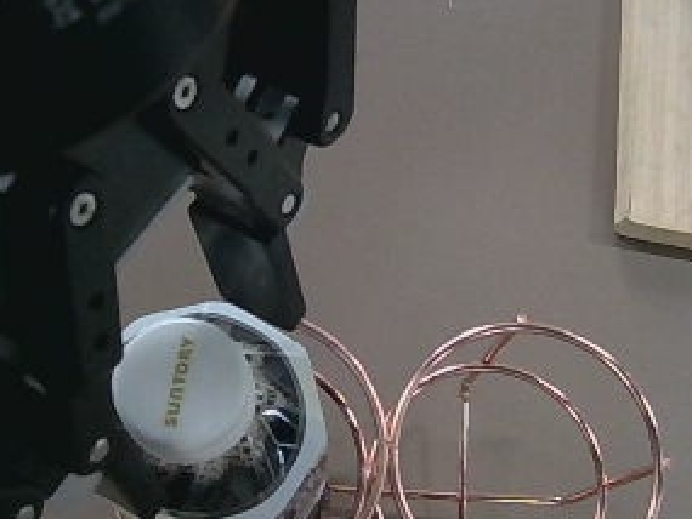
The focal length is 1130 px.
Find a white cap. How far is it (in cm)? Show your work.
Location: (185, 396)
Edges: (161, 321), (207, 459)
Size in pixels = √((207 - 161)² + (459 - 321)²) = 145 px
Real size ≈ 3.8 cm
Depth = focal length × real size / size in pixels = 1130 × 3.8 / 145 = 29.6 cm
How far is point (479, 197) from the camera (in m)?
0.530
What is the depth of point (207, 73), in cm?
19.9
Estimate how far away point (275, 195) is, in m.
0.240
